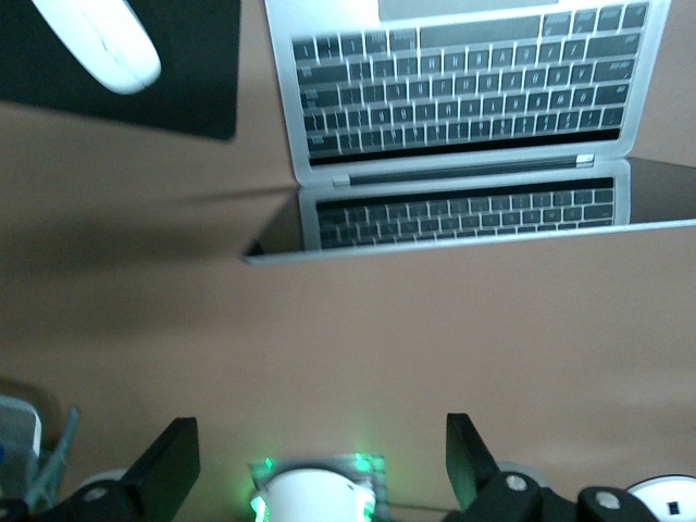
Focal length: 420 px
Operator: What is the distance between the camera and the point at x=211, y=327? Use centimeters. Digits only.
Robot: 48.1
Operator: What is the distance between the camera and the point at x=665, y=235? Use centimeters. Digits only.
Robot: 42.4
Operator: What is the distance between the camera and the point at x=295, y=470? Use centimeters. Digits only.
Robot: 62.2
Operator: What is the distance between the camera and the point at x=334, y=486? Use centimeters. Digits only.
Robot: 60.6
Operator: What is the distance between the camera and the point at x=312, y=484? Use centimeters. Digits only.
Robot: 59.8
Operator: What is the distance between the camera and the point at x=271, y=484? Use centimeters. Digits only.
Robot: 61.9
